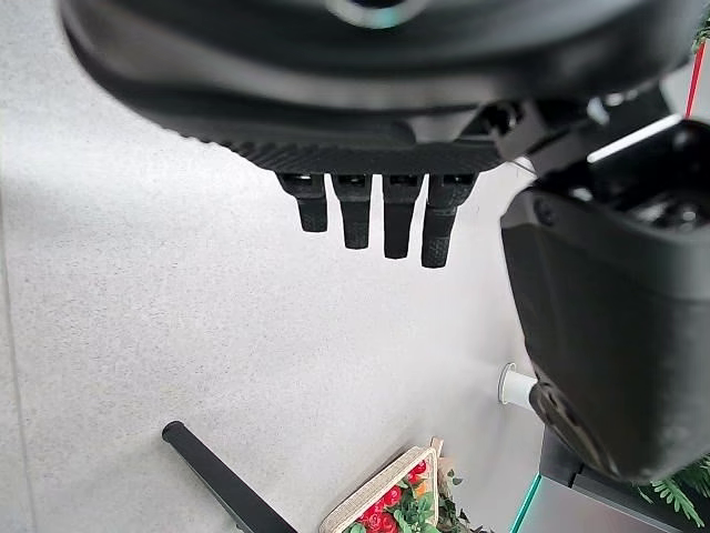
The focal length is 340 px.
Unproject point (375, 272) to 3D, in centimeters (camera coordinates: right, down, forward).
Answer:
(1.0, -1.8, 85.9)

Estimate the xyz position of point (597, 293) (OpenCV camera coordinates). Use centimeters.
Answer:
(4.2, 0.3, 6.3)

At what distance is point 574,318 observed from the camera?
0.070 m

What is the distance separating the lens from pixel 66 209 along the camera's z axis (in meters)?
0.389

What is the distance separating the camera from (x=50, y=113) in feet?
1.197

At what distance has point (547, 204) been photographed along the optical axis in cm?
6.2

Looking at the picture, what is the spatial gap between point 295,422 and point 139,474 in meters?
0.290

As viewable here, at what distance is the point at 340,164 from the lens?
0.268 ft

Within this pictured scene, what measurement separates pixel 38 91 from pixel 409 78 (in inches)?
19.84

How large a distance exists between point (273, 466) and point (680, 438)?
0.750m

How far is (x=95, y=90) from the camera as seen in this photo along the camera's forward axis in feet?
1.292

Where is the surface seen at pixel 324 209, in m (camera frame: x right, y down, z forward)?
(-0.020, -0.030, 0.144)

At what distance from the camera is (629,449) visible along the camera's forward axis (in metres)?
0.072

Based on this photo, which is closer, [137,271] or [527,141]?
[527,141]

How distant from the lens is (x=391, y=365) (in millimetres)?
966

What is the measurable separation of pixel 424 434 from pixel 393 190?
121.7 centimetres

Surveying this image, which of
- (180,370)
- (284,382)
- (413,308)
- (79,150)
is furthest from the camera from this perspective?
(413,308)

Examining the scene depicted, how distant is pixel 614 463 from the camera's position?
0.252ft

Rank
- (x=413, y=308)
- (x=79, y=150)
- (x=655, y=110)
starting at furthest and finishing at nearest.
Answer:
(x=413, y=308), (x=79, y=150), (x=655, y=110)

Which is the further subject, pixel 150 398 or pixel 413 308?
pixel 413 308

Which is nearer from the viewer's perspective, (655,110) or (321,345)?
(655,110)

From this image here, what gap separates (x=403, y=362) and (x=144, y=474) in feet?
2.226

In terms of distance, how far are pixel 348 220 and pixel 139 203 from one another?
0.425 metres
